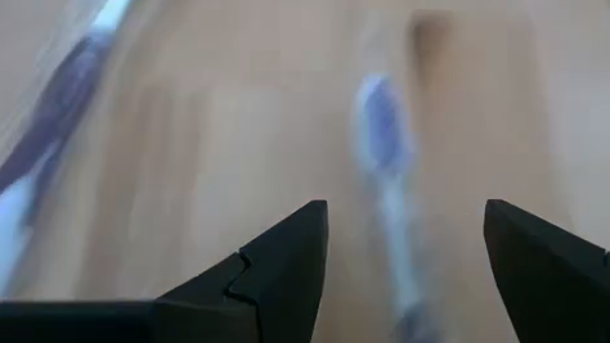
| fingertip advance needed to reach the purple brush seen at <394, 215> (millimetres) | 11 |
